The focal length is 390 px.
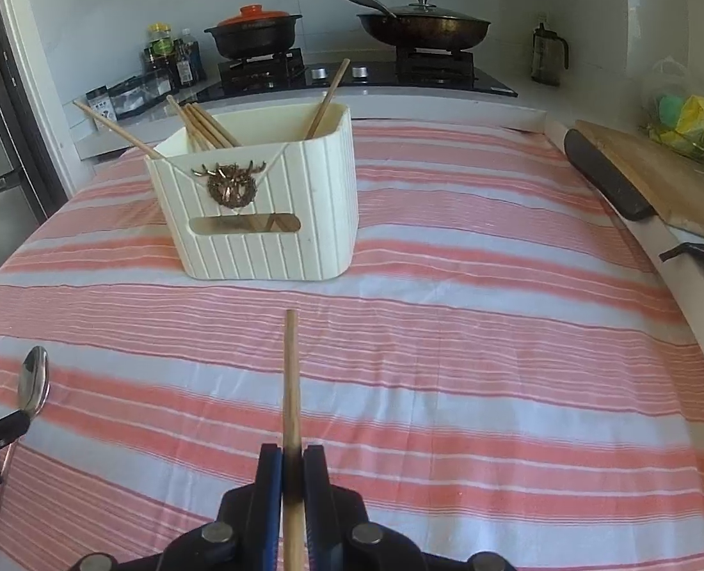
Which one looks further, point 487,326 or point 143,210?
point 143,210

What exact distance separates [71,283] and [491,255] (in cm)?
44.2

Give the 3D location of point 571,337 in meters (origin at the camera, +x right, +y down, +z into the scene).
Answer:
(0.175, 0.033, 0.274)

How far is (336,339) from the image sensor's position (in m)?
0.281

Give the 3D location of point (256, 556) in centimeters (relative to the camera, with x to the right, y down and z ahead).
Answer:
(-1.7, 5.0, 5.9)

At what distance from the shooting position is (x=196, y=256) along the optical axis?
1.073 feet

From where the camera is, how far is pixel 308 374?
257mm

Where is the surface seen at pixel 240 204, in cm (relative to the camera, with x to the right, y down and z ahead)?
(-8.2, -6.4, 28.8)

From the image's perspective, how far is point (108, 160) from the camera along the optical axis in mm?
783

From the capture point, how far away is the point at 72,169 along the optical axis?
741 mm

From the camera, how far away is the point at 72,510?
0.169 metres

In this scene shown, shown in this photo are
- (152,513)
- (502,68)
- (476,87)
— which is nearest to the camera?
(152,513)

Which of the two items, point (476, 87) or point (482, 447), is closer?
point (482, 447)

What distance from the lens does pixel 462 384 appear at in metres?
0.247

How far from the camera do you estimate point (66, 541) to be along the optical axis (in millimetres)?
152

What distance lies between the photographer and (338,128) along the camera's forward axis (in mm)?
277

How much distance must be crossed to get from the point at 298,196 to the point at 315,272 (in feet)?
0.233

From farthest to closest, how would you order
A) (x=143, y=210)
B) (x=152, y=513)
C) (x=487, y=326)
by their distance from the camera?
(x=143, y=210)
(x=487, y=326)
(x=152, y=513)

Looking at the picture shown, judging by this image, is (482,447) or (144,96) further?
(144,96)

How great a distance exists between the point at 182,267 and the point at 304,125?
0.185 meters

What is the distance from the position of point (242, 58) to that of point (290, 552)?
1.052 m

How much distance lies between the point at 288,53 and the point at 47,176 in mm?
682

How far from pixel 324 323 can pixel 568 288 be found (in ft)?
0.728
